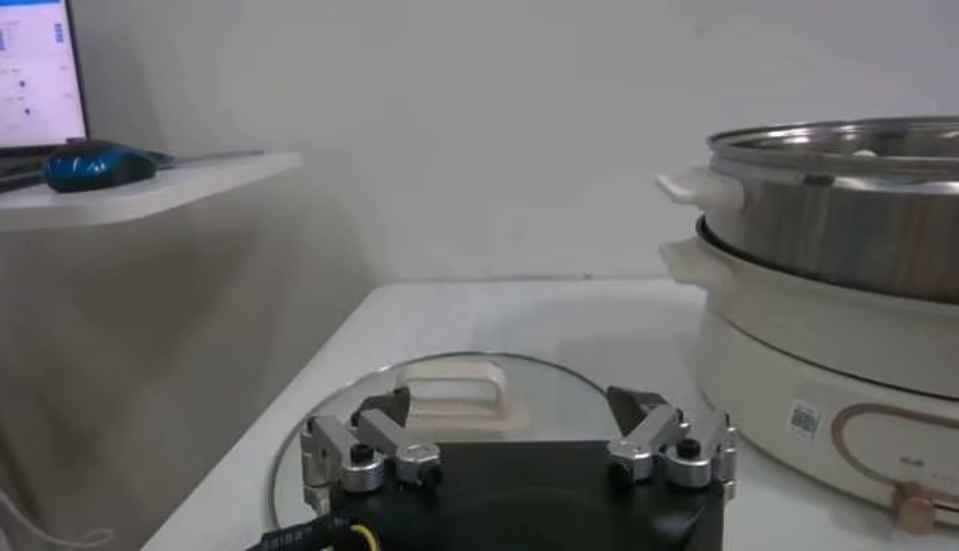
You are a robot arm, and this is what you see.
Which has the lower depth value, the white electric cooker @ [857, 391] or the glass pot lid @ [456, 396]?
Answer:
the white electric cooker
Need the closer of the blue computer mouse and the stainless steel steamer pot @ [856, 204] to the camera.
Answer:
the stainless steel steamer pot
